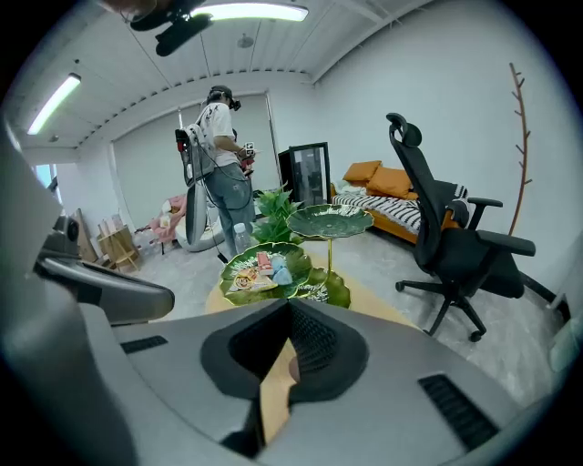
which one closer to camera, the dish at x=270, y=269 or point x=304, y=105?
A: point x=304, y=105 B: the dish at x=270, y=269
B: the dish at x=270, y=269

Guess how far the person at x=219, y=156 is from the lens.
A: 188.1cm B: 85.6cm
B: 85.6cm

In the actual world, the person at x=219, y=156 is how far from the dish at x=270, y=269?
A: 212.4cm B: 66.9cm C: 144.5cm D: 98.3cm
D: 98.3cm

Give me the range from the camera to point x=311, y=226.
A: 27.8cm B: 60.2cm C: 12.8cm
A: 27.8cm

Which has the larger depth value, point x=309, y=135 or point x=384, y=118?
A: point x=309, y=135 B: point x=384, y=118
A: point x=309, y=135

